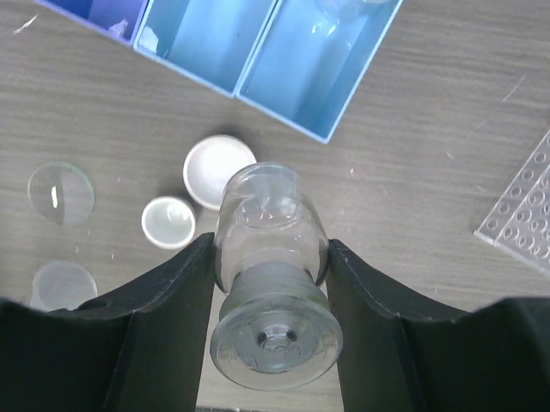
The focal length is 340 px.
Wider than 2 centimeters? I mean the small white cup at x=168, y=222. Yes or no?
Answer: yes
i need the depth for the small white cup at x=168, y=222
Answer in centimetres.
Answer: 30.2 centimeters
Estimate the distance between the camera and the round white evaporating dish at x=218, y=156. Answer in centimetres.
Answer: 29.5 centimeters
